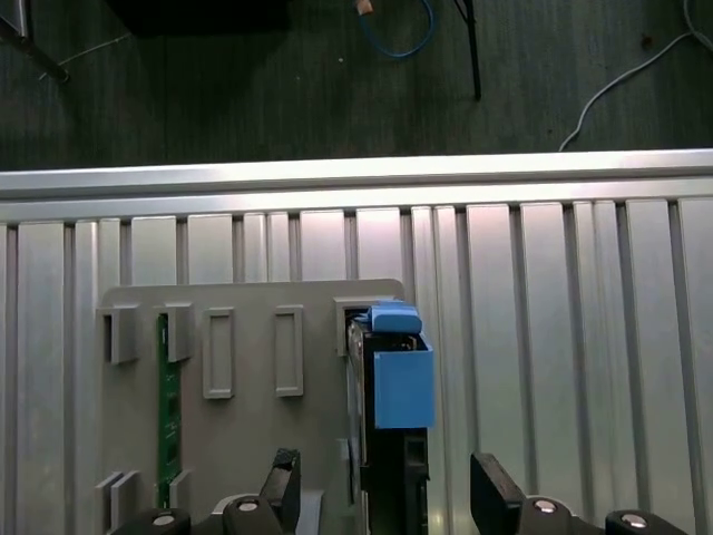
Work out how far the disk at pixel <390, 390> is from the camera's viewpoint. 15.0 cm
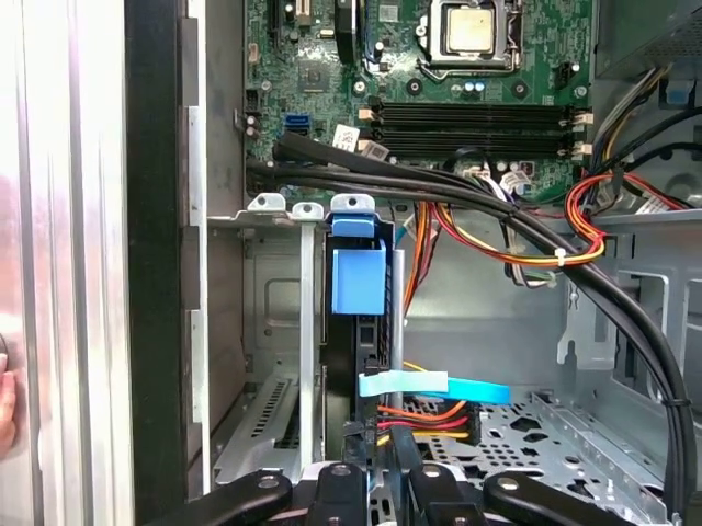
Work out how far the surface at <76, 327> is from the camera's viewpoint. 33.1 cm
